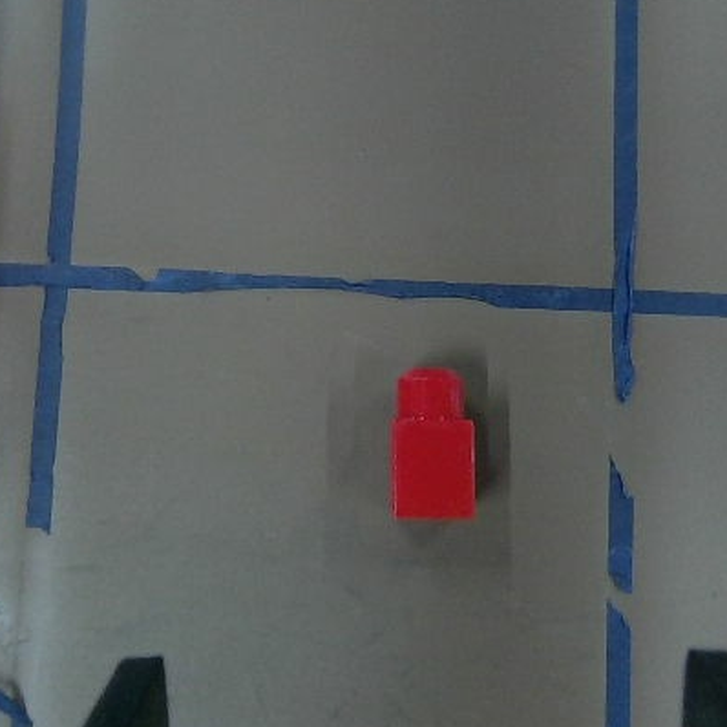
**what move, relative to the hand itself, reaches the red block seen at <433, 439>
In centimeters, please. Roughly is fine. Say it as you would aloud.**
Right two centimetres, up one centimetre, forward sixteen centimetres.

